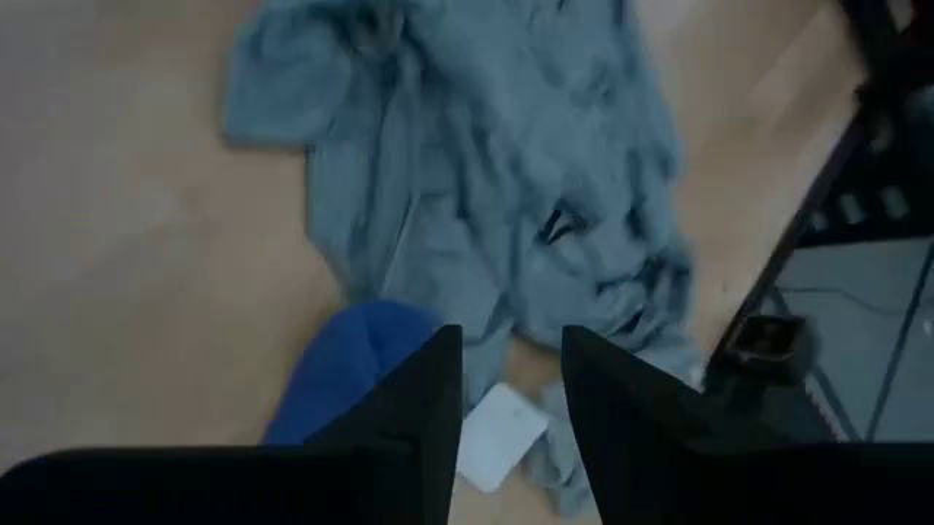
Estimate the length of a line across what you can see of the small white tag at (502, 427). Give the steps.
Physical size ≈ 5.4 cm
Edge pixels: (462, 476), (526, 398)
Size in pixels = √((526 - 462)² + (476 - 398)²) = 101 px
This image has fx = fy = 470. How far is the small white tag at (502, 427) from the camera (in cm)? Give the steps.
Depth = focal length × physical size / size in pixels = 470 × 5.4 / 101 = 25.1 cm
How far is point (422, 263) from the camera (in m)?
0.227
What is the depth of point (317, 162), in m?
0.218
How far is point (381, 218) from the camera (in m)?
0.217
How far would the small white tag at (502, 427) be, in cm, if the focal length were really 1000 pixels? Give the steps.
Depth = focal length × physical size / size in pixels = 1000 × 5.4 / 101 = 53.5 cm
